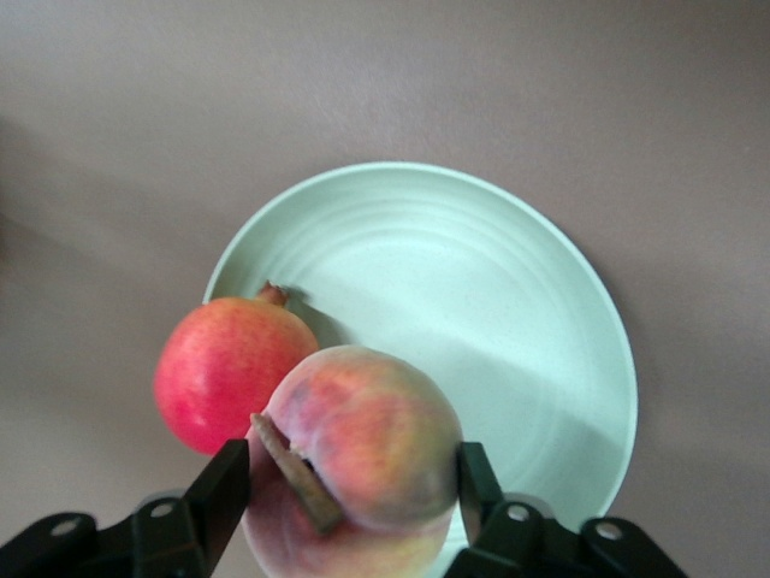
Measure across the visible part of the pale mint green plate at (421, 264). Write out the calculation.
True size ≈ 20.2 cm
Opposite edges: (277, 196), (636, 422)
Size in pixels = √((636 − 277)² + (422 − 196)²) = 424 px
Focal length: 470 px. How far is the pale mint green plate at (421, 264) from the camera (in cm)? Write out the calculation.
Distance from the camera = focal length × true size ÷ size in pixels = 470 × 20.2 ÷ 424 = 22.4 cm
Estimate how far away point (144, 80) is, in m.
0.274
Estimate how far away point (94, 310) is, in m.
0.313
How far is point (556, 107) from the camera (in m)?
0.214
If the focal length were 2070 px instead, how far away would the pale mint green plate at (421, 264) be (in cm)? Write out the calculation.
Distance from the camera = focal length × true size ÷ size in pixels = 2070 × 20.2 ÷ 424 = 98.6 cm
